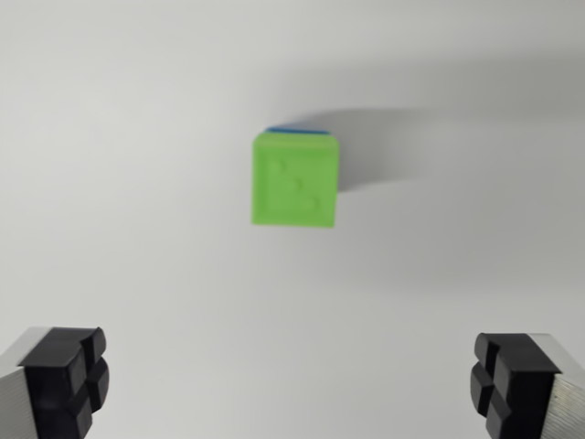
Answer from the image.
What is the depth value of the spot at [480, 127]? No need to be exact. 0.38 metres.
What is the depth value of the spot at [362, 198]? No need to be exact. 0.40 metres.
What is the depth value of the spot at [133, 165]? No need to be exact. 0.39 metres.
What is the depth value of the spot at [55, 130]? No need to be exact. 0.38 metres.
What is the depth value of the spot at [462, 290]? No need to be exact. 0.42 metres.
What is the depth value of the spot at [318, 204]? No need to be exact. 0.29 metres.
